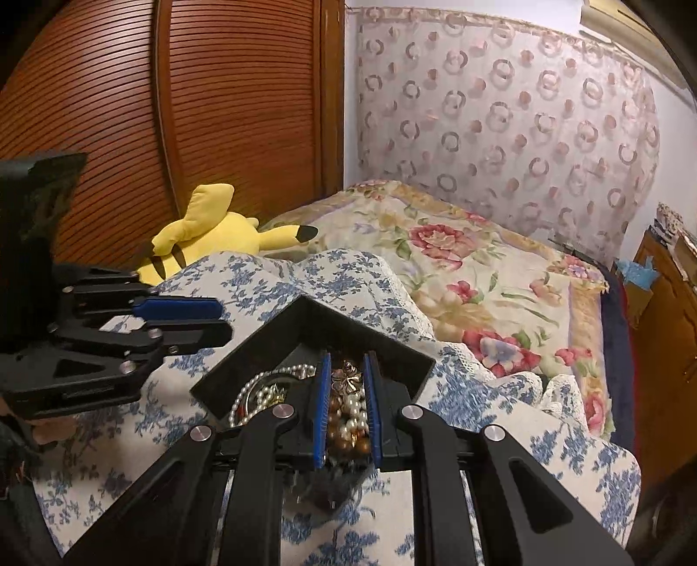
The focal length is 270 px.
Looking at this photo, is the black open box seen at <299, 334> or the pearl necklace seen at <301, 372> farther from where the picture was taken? the black open box
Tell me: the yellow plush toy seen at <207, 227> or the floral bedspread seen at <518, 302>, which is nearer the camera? the yellow plush toy
